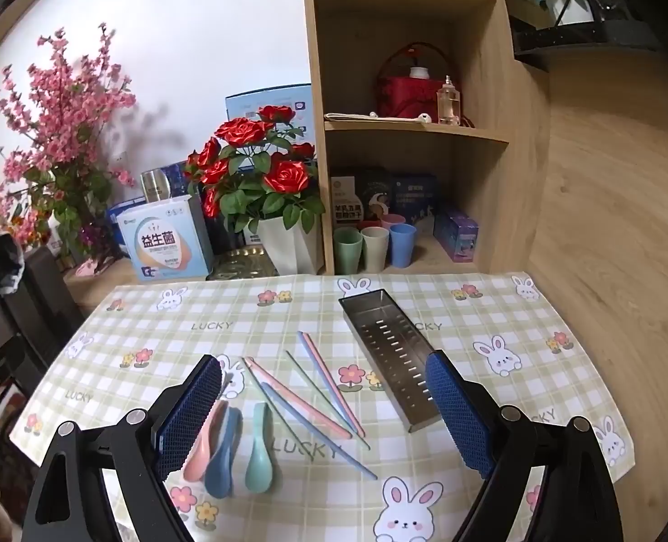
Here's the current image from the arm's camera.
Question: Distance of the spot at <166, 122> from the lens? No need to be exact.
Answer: 774 mm.

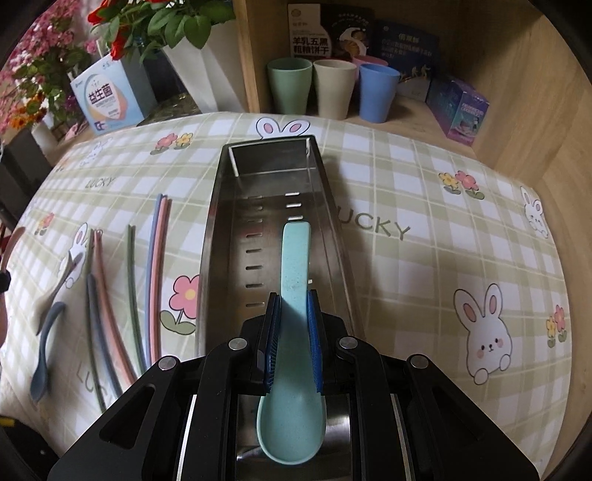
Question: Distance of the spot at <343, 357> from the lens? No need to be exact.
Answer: 74 mm.

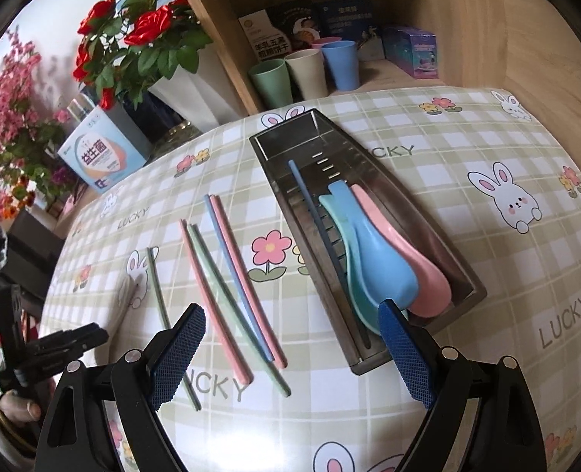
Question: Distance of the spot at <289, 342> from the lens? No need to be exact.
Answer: 177 mm.

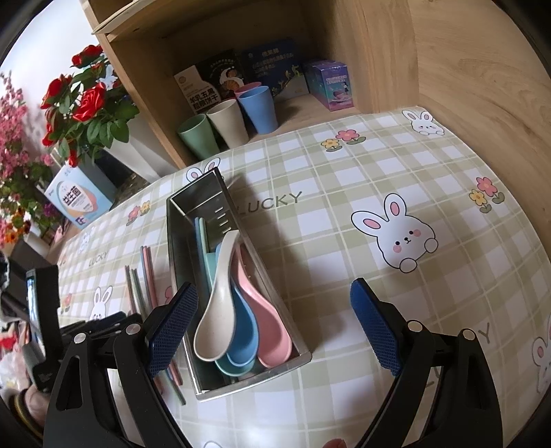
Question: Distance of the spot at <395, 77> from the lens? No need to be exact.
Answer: 290 mm.

